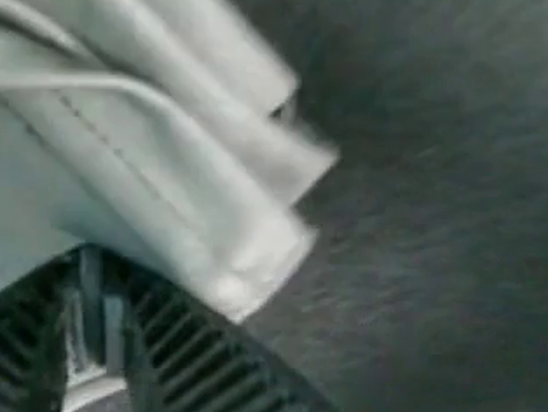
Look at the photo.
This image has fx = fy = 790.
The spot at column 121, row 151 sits thirteen centimetres from the camera.
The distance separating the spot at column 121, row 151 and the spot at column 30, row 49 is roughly two centimetres.
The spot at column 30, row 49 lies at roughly eleven centimetres from the camera.
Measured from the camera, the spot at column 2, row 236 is fourteen centimetres away.
